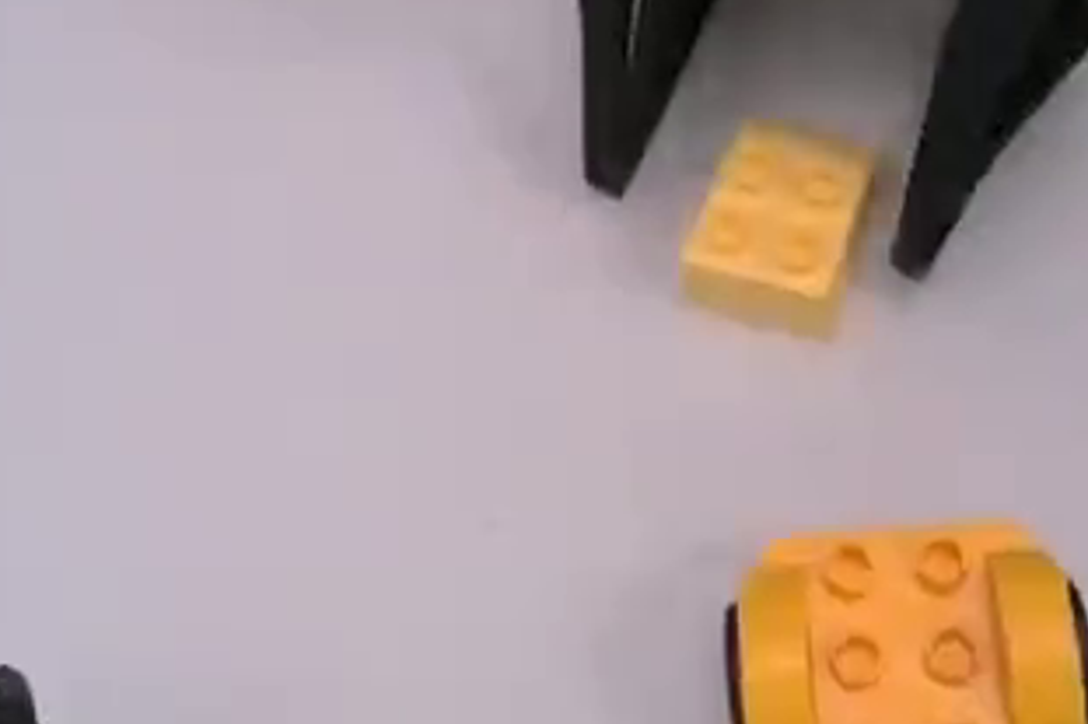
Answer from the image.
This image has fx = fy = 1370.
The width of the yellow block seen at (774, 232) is 0.03 m.
